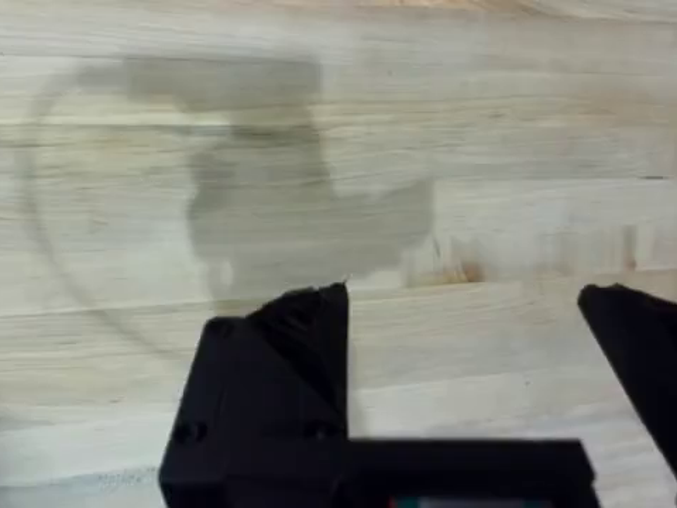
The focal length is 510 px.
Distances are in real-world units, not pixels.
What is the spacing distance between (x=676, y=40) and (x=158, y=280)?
0.503m

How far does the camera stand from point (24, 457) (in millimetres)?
414

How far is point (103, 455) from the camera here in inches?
16.80

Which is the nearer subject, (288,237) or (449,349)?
(288,237)

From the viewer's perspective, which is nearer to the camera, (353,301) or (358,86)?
(358,86)

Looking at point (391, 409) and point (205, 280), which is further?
point (391, 409)

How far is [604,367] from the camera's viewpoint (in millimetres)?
516

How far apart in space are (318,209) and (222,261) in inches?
3.48

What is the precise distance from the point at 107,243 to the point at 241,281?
0.344 feet

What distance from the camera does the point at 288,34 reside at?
1.293ft

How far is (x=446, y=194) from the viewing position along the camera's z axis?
44.5 centimetres

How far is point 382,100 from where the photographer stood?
16.49 inches

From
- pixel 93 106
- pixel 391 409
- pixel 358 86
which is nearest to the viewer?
pixel 93 106

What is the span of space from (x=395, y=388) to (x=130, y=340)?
0.233 metres

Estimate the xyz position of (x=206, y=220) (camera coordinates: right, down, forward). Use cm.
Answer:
(-10.4, -2.6, 40.7)

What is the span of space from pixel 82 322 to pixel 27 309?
0.039 metres

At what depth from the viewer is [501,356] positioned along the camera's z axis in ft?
1.602

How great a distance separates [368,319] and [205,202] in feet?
0.560

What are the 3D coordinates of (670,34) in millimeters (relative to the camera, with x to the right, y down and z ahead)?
(302, -199, 462)

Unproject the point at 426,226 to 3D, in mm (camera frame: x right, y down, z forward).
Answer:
(77, -24, 447)

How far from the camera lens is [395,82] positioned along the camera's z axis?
41.8cm

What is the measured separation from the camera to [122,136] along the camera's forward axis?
38.3 cm

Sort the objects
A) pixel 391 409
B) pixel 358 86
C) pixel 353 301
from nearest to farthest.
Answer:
pixel 358 86, pixel 353 301, pixel 391 409
